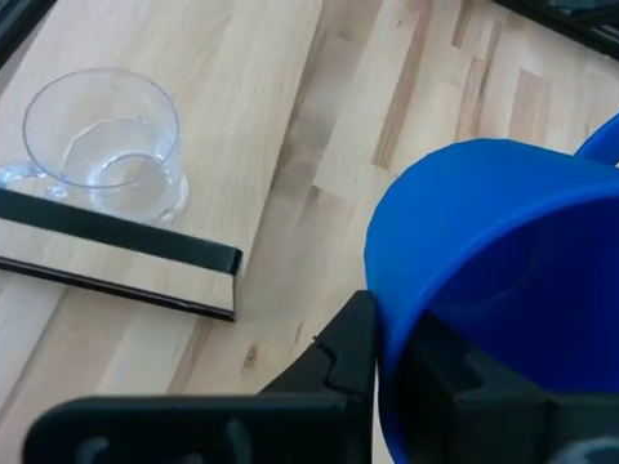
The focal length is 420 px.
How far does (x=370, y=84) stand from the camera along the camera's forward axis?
1.391 feet

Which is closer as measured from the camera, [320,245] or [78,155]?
[78,155]

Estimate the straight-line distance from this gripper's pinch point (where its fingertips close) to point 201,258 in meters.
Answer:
0.078

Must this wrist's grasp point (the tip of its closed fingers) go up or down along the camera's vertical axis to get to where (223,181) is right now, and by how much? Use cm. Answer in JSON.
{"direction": "up", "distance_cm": 5.8}

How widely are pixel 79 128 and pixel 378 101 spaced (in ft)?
0.868

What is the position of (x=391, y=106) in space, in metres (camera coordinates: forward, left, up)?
(0.420, -0.084, 0.128)

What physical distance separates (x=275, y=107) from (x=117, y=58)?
12.5 cm

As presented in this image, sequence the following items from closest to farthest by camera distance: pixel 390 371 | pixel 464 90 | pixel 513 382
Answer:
pixel 513 382 < pixel 390 371 < pixel 464 90

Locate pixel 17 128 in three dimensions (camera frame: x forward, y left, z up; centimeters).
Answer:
(30.4, 20.2, 7.2)

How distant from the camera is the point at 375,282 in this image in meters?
0.103

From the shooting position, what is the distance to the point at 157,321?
12.56 inches

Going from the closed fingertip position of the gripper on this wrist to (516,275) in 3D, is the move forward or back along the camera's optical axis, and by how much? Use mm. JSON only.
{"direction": "forward", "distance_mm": 35}

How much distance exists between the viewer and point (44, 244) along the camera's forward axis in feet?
0.921

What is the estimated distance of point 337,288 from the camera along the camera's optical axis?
0.350 meters

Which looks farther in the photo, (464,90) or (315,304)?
(464,90)

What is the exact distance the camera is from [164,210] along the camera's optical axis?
296 millimetres

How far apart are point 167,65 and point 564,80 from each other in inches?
17.34

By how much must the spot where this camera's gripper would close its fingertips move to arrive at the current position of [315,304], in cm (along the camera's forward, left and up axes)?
(23.4, 1.3, -3.9)

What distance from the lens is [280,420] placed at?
0.035m

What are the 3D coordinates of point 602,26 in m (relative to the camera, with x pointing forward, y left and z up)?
(0.486, -0.361, 0.254)

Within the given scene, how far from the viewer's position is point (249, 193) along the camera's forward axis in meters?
0.315

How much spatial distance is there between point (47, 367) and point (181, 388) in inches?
3.56

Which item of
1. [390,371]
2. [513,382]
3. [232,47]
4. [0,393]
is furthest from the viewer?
[232,47]

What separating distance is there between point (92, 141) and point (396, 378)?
0.295m

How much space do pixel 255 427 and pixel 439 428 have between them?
3.7cm

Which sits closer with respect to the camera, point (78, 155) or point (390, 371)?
point (390, 371)

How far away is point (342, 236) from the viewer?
1.200 ft
